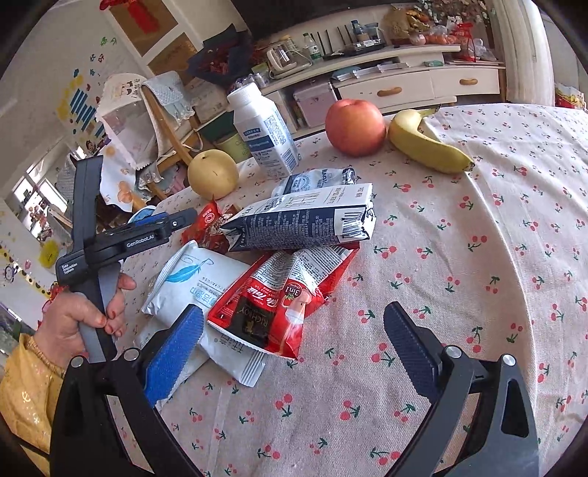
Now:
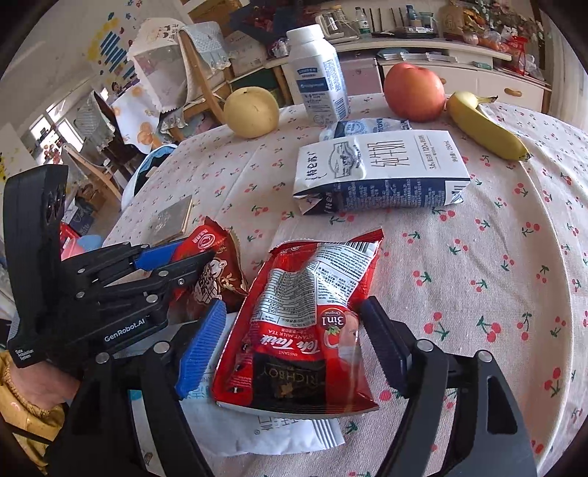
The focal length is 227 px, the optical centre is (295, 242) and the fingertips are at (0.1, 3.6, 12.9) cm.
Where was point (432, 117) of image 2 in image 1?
[374, 149]
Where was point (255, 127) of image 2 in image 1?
[218, 189]
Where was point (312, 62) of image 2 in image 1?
[253, 123]
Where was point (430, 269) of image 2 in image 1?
[373, 306]
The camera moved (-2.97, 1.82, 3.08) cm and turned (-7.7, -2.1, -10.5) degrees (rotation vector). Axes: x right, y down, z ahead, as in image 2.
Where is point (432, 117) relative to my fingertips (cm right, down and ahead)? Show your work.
Match in image 1: (374, 149)
Lens distortion: too large to triangulate
Estimated depth ≈ 19.3 cm
Right of the camera ≈ 15.6 cm
Down from the camera ≈ -14.2 cm
From the fingertips = (right, down, depth) - fingertips = (15.6, -14.2, 19.3) - (0.1, 3.6, 12.9) = (15.5, -17.8, 6.4) cm
Would closing now pinch that exact spot? no
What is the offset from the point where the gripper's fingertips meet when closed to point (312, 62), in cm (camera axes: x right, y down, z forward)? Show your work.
Match in image 1: (253, 123)
Lens distortion: too large to triangulate
Estimated depth ≈ 18.8 cm
Right of the camera ≈ 1.8 cm
Down from the camera ≈ -19.7 cm
From the fingertips = (right, down, depth) - fingertips = (1.8, -19.7, 18.8) - (0.1, 3.6, 12.9) = (1.7, -23.3, 5.9) cm
Would closing now pinch that exact spot? no
